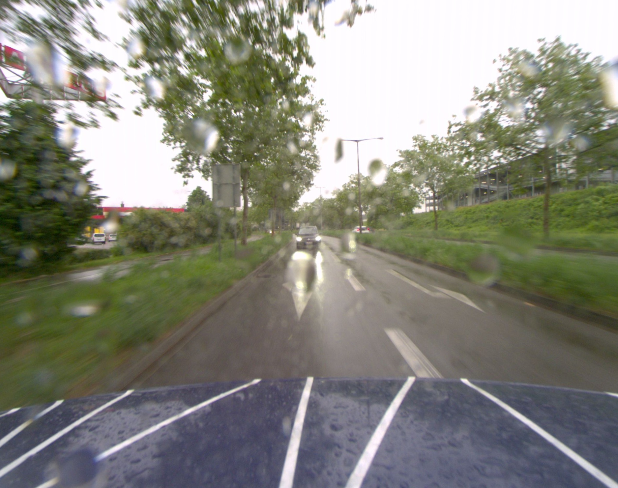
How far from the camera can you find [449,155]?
33.2 meters

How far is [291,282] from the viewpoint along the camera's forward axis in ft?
30.2

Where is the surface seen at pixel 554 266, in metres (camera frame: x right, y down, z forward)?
(5.39, 0.49, 6.58)

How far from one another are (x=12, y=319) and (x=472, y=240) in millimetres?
25090

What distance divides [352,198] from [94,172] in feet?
168

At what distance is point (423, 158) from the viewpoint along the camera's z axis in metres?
34.3

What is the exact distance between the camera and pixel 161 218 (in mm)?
21111

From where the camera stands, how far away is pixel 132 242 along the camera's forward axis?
63.3 feet

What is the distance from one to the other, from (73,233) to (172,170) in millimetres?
5871

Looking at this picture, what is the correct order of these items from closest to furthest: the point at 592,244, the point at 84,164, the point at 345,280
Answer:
the point at 345,280, the point at 84,164, the point at 592,244

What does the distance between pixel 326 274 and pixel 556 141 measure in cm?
1979

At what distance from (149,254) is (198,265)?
9.21 metres

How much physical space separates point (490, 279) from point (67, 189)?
1402 cm

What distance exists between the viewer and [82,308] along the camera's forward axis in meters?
6.19

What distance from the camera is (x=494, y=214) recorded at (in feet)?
156

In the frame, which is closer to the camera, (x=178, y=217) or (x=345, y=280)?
(x=345, y=280)

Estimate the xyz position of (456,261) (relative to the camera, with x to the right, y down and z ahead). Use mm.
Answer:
(4759, 537, 9702)

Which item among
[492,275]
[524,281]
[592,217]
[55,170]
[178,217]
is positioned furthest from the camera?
[592,217]

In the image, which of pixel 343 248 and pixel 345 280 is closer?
pixel 345 280

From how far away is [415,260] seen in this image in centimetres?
1229

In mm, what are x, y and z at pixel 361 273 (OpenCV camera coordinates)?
(1871, 1040, 10719)

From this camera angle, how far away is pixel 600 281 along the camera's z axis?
17.8 ft
